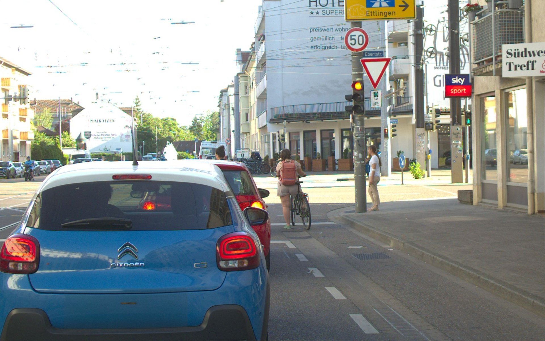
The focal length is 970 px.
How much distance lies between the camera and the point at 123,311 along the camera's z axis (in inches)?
217

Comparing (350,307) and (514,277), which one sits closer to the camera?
(350,307)

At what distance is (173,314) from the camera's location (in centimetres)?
554

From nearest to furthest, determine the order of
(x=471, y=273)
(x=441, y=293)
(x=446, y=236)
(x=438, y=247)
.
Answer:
(x=441, y=293) < (x=471, y=273) < (x=438, y=247) < (x=446, y=236)

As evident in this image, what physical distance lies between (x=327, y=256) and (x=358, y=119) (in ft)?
181

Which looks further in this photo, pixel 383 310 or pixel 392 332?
pixel 383 310

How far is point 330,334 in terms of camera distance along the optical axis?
8.42 metres

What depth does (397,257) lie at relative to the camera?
1452cm

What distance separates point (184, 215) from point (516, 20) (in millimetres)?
14780

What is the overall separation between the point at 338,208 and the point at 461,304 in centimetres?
1656

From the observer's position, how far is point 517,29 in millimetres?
19054

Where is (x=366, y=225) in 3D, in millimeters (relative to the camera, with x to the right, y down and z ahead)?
(1934, 1170, 19569)

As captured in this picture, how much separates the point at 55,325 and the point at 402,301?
5.44 m

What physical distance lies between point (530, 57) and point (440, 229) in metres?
3.57

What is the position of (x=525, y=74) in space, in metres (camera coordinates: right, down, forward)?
(4.64, -1.67, 17.75)

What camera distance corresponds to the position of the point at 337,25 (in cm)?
7410

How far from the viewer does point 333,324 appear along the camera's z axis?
8963 mm

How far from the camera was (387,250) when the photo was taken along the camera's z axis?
50.6ft

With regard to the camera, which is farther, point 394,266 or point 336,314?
point 394,266

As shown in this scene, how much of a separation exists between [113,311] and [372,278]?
7131 millimetres

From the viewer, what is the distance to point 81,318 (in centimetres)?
547

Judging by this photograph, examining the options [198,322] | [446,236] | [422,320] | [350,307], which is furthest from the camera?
[446,236]

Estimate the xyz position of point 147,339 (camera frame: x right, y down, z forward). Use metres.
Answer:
(-0.70, 0.97, 5.50)
